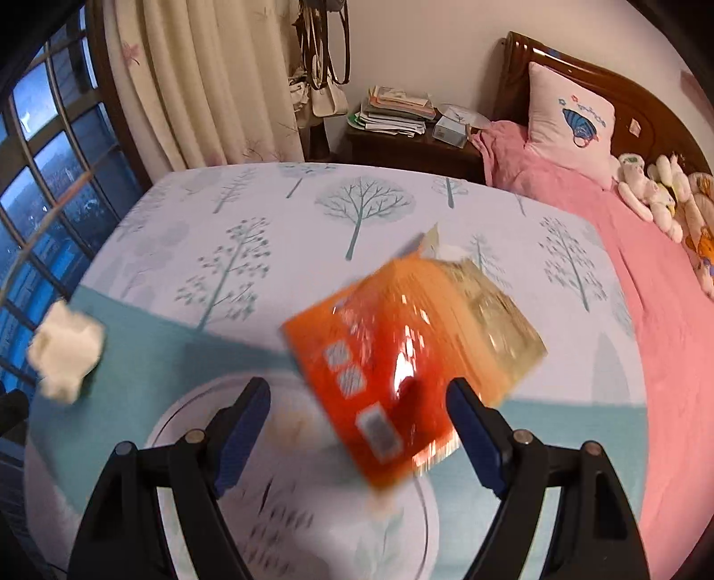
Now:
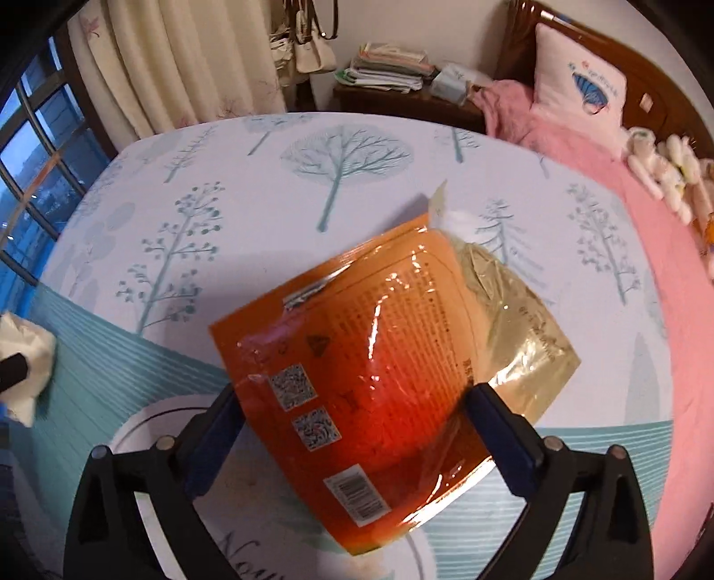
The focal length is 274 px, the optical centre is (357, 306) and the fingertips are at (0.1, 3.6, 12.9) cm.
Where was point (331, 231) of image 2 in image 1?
[355, 260]
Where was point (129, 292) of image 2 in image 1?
[189, 298]
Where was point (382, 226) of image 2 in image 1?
[393, 256]
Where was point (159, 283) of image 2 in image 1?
[219, 292]
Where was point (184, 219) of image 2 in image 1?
[237, 244]
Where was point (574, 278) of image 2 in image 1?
[540, 291]
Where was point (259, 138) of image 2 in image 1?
[294, 184]
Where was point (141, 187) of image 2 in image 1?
[191, 214]
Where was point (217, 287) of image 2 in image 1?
[271, 296]
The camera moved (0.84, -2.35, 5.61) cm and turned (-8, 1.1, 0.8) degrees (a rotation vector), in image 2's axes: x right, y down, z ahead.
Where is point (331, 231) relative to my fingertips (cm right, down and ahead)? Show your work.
Match in image 1: (355, 260)
Lens distortion: small
Corrected for the turn = (355, 260) rotated by (8, -1.1, -0.8) degrees = (349, 219)
Shift in x = 349 - 331 = 18 px
Pixels from centre = 349 - 357 = -8 px
Depth = (focal length * move right - pixels from centre * move ahead) / shift = (274 * 0.84 - (-8) * 5.61) / 18 = (230.16 - (-44.88)) / 18 = 275.04 / 18 = 15.3 cm
Right of the camera = (x - centre x) * depth / focal length = (331 - 357) * 15.3 / 274 = -1.5 cm
Down from the camera = (y - centre y) * depth / focal length = (231 - 306) * 15.3 / 274 = -4.2 cm
From the fingertips = (right, down, depth) - fingertips = (-1.5, -4.2, 15.3) - (0.1, 3.6, 12.9) = (-1.6, -7.8, 2.4) cm
Between the fingers? no
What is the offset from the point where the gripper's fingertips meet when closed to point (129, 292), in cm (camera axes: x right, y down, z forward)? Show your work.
Match in image 1: (189, 298)
Lens distortion: too large to triangulate
Estimated depth ≈ 13.6 cm
Right of the camera ≈ -15.3 cm
Down from the camera ≈ -0.9 cm
From the fingertips = (right, down, depth) - fingertips = (-15.3, -0.9, 13.6) - (0.1, 3.6, 12.9) = (-15.4, -4.5, 0.7) cm
Between the fingers? no
